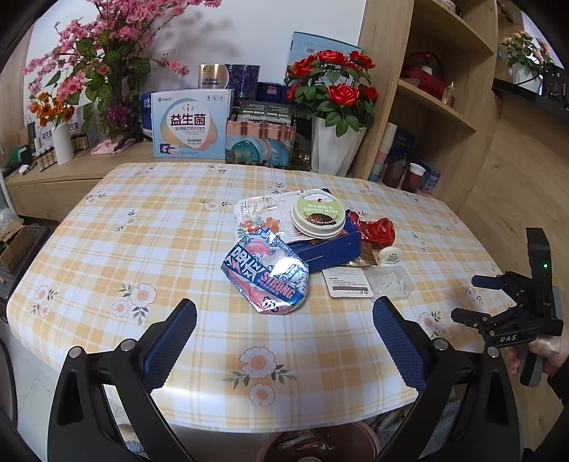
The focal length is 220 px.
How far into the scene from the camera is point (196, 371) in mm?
188

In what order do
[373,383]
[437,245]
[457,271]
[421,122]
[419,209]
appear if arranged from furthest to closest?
1. [421,122]
2. [419,209]
3. [437,245]
4. [457,271]
5. [373,383]

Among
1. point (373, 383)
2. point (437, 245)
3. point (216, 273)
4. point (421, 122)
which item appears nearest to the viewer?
point (373, 383)

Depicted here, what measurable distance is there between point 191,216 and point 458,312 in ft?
1.451

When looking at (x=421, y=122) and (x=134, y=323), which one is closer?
(x=134, y=323)

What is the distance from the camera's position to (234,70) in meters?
0.574

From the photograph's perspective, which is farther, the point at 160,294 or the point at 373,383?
the point at 160,294

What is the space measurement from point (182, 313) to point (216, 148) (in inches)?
26.13

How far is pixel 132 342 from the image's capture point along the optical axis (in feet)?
0.210

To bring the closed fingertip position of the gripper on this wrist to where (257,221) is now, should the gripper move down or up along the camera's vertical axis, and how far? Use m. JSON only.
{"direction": "up", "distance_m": 0.058}

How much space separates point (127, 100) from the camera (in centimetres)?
61.9

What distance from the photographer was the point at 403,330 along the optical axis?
0.077m

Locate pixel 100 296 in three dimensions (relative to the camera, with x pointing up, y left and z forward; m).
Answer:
(-0.085, 0.255, 0.217)

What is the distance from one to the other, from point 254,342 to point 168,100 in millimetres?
705

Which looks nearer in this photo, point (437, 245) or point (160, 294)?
point (160, 294)

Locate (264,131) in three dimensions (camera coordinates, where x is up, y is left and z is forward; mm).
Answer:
(290, 50, 555)

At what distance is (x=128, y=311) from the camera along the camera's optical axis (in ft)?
0.711

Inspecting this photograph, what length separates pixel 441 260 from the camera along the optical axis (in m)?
0.409

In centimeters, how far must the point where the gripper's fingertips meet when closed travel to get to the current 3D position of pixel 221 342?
14.3

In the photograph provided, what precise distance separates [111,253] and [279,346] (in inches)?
11.77

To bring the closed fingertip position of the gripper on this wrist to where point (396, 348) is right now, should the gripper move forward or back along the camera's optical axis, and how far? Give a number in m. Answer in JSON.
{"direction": "back", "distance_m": 0.051}

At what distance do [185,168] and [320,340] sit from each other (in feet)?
1.715

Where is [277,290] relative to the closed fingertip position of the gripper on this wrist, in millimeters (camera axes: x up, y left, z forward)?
(-32, 6, 131)

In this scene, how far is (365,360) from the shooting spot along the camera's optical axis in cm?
22.6

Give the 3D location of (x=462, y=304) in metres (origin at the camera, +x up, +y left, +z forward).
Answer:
(-0.137, -0.360, 0.311)

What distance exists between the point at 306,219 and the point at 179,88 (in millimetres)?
881

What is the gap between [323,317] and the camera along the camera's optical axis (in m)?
0.270
